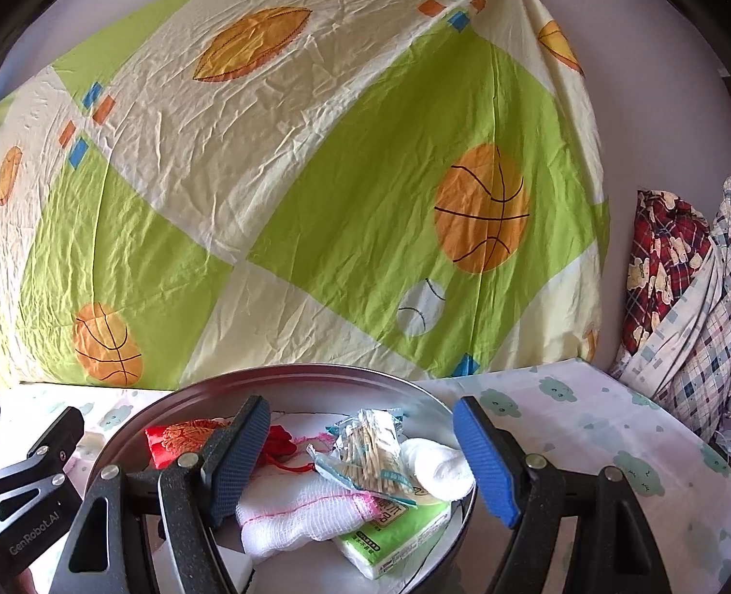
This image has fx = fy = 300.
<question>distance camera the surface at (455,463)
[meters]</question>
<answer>0.145 m.</answer>
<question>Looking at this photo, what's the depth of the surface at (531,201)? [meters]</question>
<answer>0.333 m.</answer>
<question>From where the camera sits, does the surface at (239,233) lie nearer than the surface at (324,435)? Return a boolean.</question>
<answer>False</answer>
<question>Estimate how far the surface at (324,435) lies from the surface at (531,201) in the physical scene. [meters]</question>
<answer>0.372 m.</answer>
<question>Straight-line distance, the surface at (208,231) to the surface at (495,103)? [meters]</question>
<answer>0.391 m.</answer>
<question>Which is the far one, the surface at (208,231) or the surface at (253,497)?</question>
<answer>The surface at (208,231).</answer>
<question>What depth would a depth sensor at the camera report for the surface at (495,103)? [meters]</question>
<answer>0.302 m.</answer>
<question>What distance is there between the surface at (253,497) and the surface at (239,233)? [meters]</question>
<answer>0.261 m.</answer>
